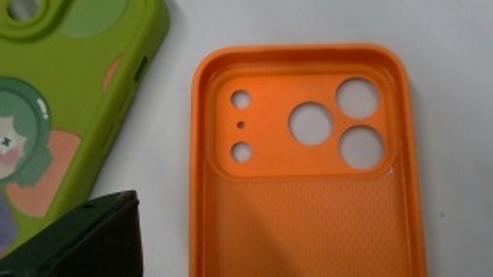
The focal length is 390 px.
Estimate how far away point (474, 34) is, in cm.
14.9
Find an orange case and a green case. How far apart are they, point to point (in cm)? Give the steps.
Orange case: at (310, 254), depth: about 13.0 cm
Green case: at (13, 129), depth: about 13.1 cm
Gap in the image plane: about 11.1 cm
Depth gap = 13.1 - 13.0 = 0.1 cm
Distance = sqrt(gap in the image plane^2 + depth gap^2) = sqrt(11.1^2 + 0.1^2) = 11.1 cm
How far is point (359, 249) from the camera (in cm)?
13.0
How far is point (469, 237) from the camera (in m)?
0.132
